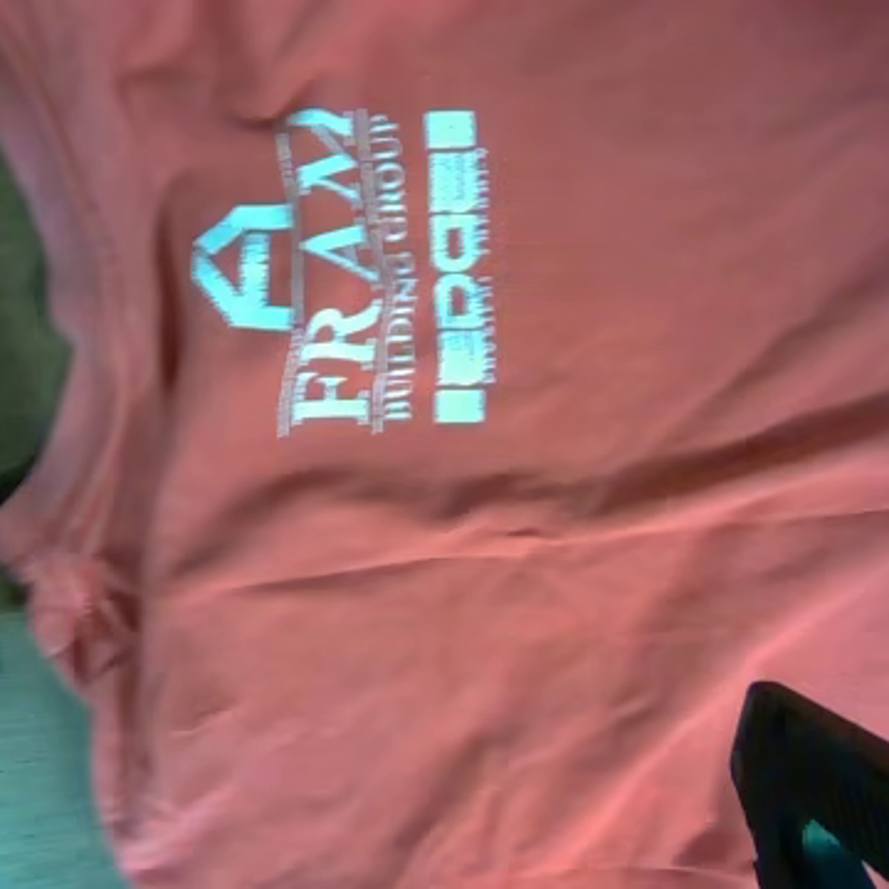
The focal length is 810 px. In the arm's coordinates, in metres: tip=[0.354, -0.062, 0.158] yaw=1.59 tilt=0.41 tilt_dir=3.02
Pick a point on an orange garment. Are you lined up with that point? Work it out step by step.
Orange garment: pixel (593, 304)
Where the gripper would land: (321, 522)
Offset right in the image ≈ 0.088 m
Offset up in the image ≈ 0.071 m
Image right, in the arm's axes = (cos(yaw), sin(yaw)) = (cos(1.59), sin(1.59)) = (-0.019, 1.000)
Image up, in the arm's axes = (-sin(yaw), cos(yaw)) = (-1.000, -0.019)
Move = offset right × image right + offset up × image up = 0.088 × (-0.019, 1.000) + 0.071 × (-1.000, -0.019) = (-0.073, 0.087) m
New position = tip + move = (0.354, -0.062) + (-0.073, 0.087) = (0.281, 0.025) m
Distance to move = √((-0.073)² + 0.087²) = 0.114 m
Lined up (within 0.02 m)? 0.114 ≥ 0.02, so no
